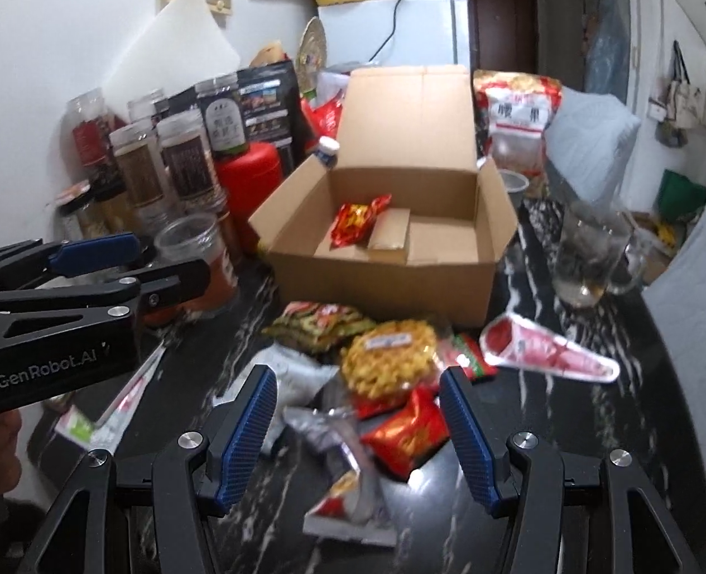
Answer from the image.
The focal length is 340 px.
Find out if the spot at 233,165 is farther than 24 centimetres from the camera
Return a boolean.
true
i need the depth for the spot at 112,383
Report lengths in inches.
12.7 inches
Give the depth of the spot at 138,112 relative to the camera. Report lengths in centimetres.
34.9 centimetres
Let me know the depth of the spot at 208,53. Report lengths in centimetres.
53.6 centimetres
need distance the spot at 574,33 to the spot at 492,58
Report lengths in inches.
43.0 inches
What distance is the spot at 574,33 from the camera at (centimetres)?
198.5 centimetres
